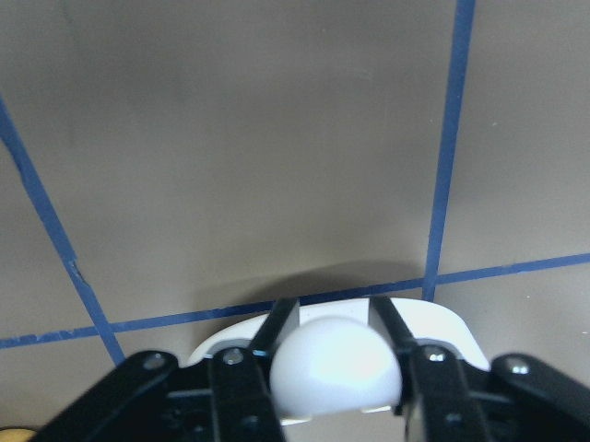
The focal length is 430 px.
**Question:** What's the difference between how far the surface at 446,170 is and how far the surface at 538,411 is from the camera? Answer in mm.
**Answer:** 170

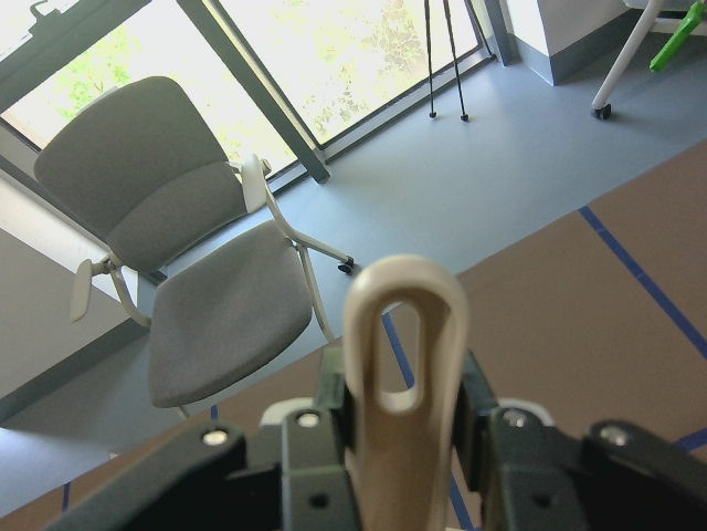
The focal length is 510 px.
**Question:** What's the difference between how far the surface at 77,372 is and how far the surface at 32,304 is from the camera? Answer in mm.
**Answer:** 335

